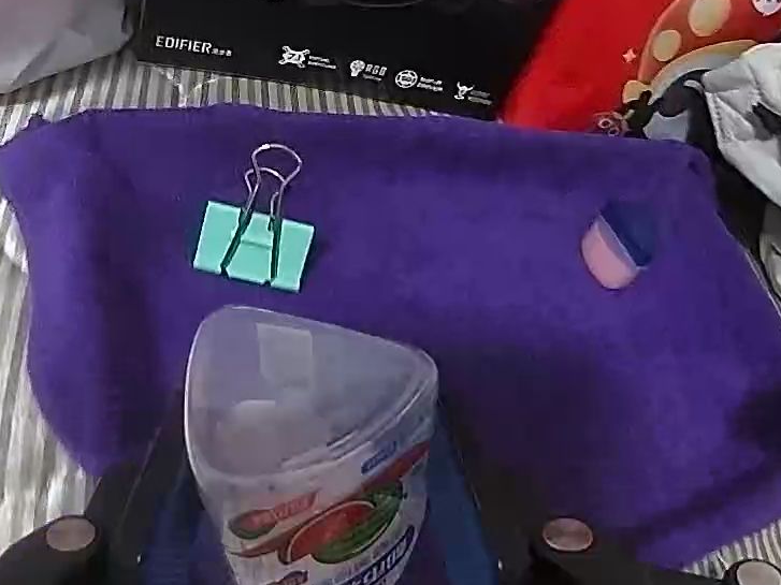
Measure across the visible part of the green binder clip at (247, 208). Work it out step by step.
Physical size ≈ 3.8 cm
Opposite edges: (212, 200), (311, 225)
Size in the image = √((311 − 212)² + (225 − 200)²) = 102 px
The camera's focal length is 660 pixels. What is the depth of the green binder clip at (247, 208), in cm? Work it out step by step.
Distance from the camera = focal length × physical size / size in the image = 660 × 3.8 / 102 = 24.6 cm
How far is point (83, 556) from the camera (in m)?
0.071
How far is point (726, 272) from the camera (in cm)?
31.1
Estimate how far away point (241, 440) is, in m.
0.094
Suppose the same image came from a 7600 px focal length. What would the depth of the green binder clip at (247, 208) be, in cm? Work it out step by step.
Distance from the camera = focal length × physical size / size in the image = 7600 × 3.8 / 102 = 283.1 cm
